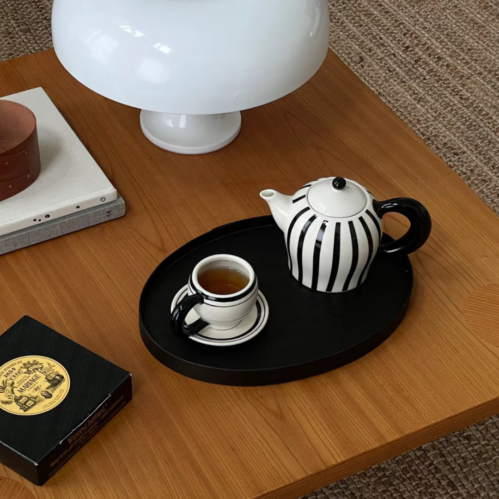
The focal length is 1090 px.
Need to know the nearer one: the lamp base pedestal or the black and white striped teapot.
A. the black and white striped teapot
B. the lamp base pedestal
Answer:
A
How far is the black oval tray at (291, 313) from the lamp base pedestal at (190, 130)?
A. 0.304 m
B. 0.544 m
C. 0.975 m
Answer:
A
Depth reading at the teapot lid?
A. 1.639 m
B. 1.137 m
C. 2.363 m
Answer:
B
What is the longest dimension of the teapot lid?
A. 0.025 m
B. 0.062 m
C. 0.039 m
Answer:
B
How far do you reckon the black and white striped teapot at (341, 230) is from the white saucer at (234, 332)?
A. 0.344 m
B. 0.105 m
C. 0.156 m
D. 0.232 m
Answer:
C
